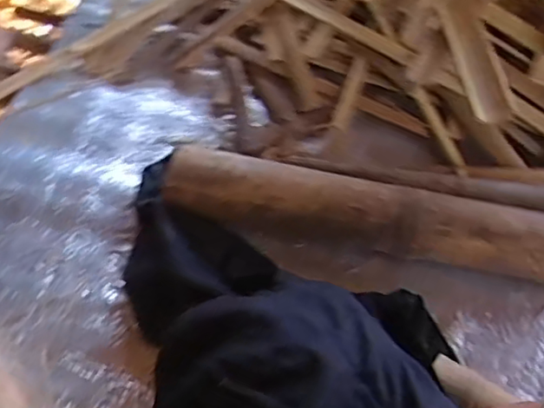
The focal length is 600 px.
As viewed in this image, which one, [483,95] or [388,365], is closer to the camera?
[388,365]

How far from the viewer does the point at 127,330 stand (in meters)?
0.706

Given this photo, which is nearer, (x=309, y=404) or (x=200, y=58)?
(x=309, y=404)

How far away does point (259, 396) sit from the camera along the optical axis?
531 mm

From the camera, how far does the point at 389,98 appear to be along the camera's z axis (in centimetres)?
93.3

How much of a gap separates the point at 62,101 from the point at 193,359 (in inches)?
21.58

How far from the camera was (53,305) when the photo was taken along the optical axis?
0.726 m

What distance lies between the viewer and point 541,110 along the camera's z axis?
88.0 cm

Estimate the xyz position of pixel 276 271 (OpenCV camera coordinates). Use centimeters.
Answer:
(0.5, 8.2, 73.4)

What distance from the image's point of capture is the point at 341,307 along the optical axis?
1.973 ft

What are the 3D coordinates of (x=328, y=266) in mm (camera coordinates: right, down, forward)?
(72, 80, 760)

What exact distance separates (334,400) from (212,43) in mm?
673

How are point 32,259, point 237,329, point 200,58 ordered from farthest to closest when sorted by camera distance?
point 200,58 → point 32,259 → point 237,329

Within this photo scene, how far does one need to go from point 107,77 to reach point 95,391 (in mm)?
512

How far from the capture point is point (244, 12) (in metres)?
1.004

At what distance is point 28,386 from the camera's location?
0.653m

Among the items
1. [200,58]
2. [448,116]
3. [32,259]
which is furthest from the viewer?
[200,58]

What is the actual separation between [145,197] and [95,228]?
8.0 cm

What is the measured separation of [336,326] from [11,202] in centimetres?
47.7

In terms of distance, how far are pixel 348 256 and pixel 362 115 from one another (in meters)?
0.255

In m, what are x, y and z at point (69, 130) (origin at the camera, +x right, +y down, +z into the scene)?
(-0.302, -0.110, 0.906)

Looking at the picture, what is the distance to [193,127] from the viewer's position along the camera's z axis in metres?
0.909

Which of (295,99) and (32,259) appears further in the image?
(295,99)
